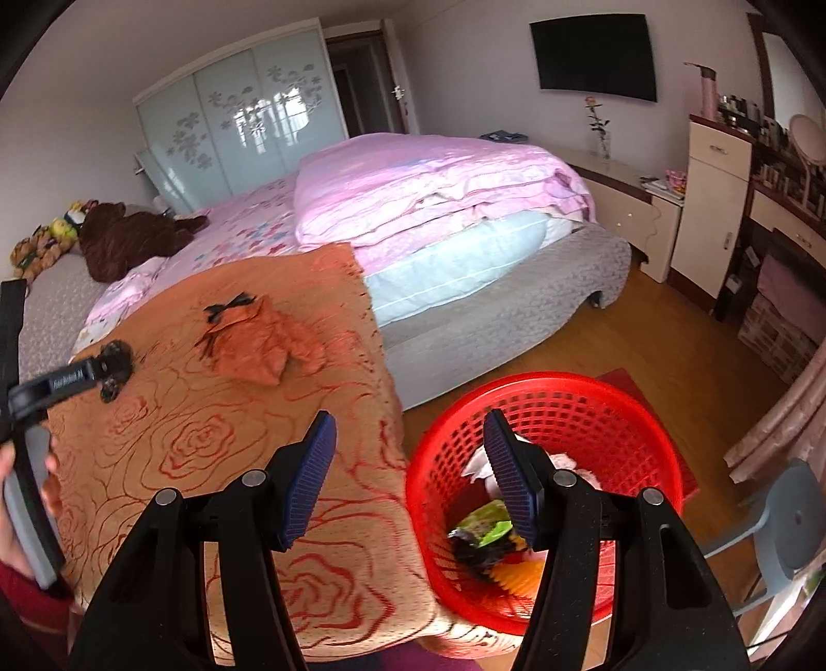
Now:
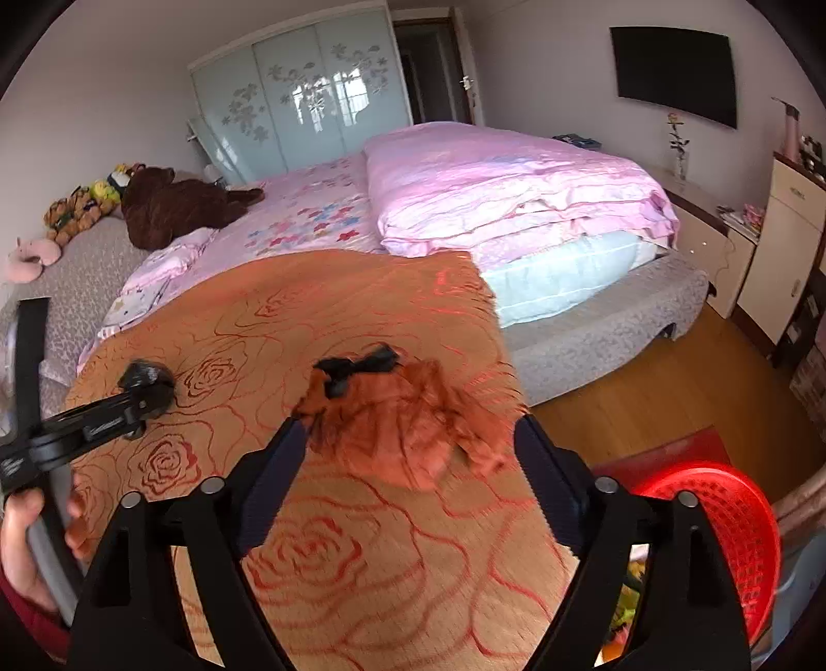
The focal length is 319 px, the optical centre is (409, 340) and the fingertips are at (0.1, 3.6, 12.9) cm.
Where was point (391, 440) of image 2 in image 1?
[245, 347]
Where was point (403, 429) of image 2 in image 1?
[251, 339]
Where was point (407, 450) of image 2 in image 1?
[254, 352]
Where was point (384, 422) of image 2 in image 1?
[240, 336]
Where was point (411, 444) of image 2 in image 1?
[255, 347]
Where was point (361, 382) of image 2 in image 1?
[226, 313]
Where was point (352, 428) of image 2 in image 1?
[225, 345]
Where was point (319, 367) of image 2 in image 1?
[207, 309]
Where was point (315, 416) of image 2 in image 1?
[205, 340]
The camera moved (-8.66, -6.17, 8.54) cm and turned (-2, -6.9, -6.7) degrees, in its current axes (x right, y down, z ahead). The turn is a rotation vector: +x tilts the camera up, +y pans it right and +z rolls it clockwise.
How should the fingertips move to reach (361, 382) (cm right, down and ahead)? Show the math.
Same point in image 1: (226, 313)
Lens distortion: too large to triangulate
Depth: about 14.1 cm
Right of the camera = (x - centre x) * depth / focal length = (361 - 409) * 14.1 / 319 = -2.1 cm
Down from the camera = (y - centre y) * depth / focal length = (382 - 340) * 14.1 / 319 = 1.9 cm
From the fingertips = (right, down, depth) - fingertips = (-2.1, 1.9, 14.1) - (0.1, 3.6, 12.9) = (-2.2, -1.7, 1.2) cm
Is that point where the fingertips would close? no
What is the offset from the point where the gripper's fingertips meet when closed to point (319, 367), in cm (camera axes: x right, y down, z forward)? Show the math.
Same point in image 1: (207, 309)
Lens distortion: too large to triangulate
Depth: about 14.6 cm
Right of the camera = (x - centre x) * depth / focal length = (319 - 409) * 14.6 / 319 = -4.1 cm
Down from the camera = (y - centre y) * depth / focal length = (367 - 340) * 14.6 / 319 = 1.2 cm
From the fingertips = (right, down, depth) - fingertips = (-4.1, 1.2, 14.6) - (0.1, 3.6, 12.9) = (-4.2, -2.4, 1.7) cm
Is that point where the fingertips would close? no
